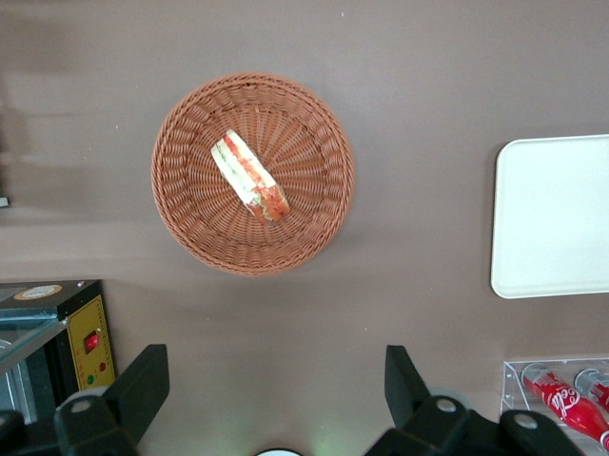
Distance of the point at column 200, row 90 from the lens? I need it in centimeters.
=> 51.1 centimeters.
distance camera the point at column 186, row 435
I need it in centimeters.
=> 68.8 centimeters.
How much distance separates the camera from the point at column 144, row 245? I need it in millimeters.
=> 611 millimeters.
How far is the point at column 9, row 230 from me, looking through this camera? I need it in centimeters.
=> 60.2 centimeters.
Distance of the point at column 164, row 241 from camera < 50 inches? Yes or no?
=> Yes.
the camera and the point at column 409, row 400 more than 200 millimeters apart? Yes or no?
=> No.
